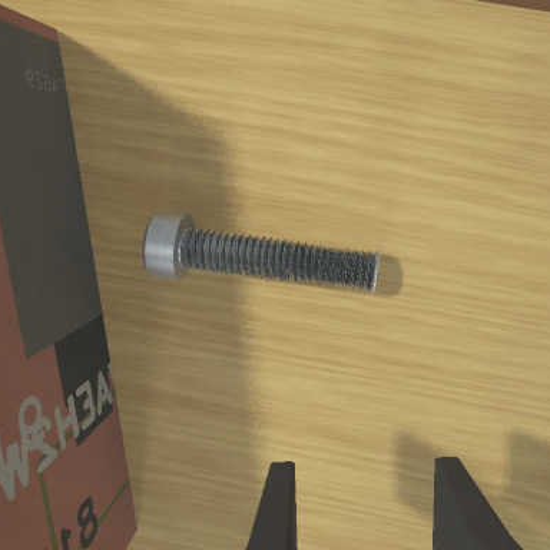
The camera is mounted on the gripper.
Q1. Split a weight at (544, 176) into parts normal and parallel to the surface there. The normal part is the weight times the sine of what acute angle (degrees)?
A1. 90

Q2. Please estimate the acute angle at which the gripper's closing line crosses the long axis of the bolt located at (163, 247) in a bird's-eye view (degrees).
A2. 8

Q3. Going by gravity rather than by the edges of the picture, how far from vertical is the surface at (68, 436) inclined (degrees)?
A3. 0

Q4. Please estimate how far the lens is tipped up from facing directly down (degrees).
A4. 15

